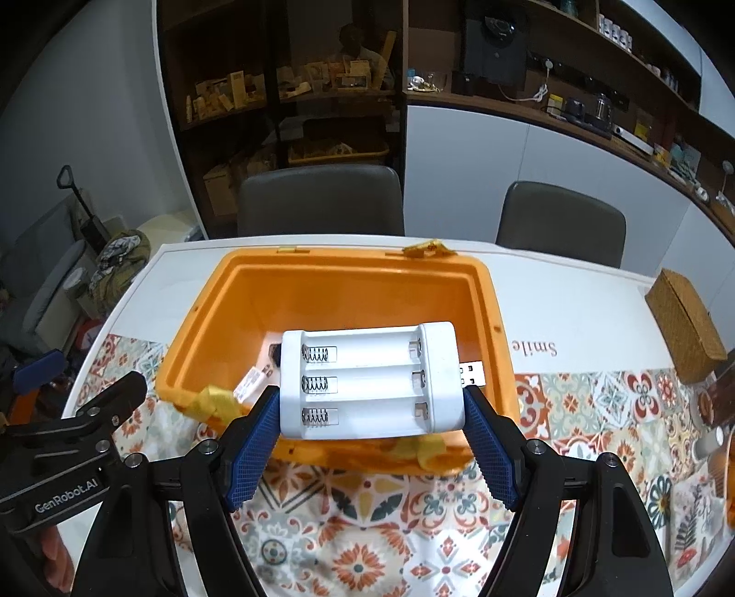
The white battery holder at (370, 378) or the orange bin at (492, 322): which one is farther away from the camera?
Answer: The orange bin.
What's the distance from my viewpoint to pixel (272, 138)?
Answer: Approx. 48.3 in.
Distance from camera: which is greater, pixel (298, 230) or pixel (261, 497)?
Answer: Pixel (298, 230).
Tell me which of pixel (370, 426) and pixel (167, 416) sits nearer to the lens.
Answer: Pixel (370, 426).
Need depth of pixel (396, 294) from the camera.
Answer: Approx. 12.4 in.
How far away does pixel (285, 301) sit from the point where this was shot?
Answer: Approx. 13.4 in.
